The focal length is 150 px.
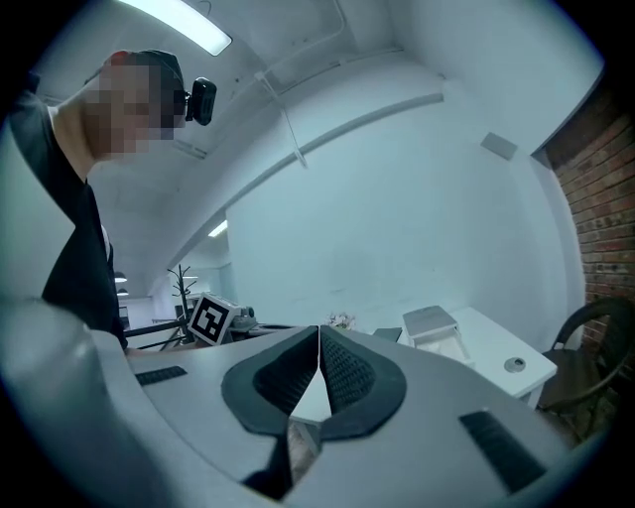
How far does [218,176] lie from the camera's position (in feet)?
5.080

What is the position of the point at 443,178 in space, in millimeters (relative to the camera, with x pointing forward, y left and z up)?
(689, -735, 445)

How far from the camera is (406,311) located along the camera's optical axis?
74.8 cm

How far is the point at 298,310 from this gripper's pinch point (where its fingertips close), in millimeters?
1005

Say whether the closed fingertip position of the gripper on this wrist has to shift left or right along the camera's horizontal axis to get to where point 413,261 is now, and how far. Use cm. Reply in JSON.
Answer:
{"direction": "right", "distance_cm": 52.7}

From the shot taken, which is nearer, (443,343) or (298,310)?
(443,343)

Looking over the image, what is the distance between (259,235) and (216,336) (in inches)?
45.08

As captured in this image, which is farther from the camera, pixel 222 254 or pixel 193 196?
pixel 222 254

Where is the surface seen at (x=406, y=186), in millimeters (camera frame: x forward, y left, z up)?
(784, -520, 401)

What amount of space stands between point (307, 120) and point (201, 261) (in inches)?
182.00

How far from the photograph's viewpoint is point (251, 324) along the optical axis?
0.762ft

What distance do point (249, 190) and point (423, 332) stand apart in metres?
1.656

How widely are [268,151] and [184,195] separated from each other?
7.099ft

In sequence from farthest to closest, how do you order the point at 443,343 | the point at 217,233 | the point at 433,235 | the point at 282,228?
the point at 217,233
the point at 282,228
the point at 433,235
the point at 443,343

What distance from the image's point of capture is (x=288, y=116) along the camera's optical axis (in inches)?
44.92

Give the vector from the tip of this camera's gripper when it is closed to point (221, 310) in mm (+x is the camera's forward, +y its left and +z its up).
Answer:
(87, 139, -33)

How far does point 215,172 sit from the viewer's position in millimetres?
1597

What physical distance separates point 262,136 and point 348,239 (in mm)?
1403

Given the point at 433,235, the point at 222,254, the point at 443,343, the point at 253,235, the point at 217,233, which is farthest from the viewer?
the point at 222,254

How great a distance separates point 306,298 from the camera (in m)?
1.012

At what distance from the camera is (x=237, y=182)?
135.0cm

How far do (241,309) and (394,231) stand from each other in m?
0.832

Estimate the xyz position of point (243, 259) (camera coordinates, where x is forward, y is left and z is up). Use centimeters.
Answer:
(130.2, 70.2, -6.2)

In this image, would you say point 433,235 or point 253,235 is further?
point 253,235

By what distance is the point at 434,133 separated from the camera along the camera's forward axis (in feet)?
2.289

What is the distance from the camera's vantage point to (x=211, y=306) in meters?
0.195

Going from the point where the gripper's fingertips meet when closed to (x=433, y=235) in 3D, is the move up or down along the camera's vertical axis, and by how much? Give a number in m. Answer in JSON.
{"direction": "up", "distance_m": 0.148}
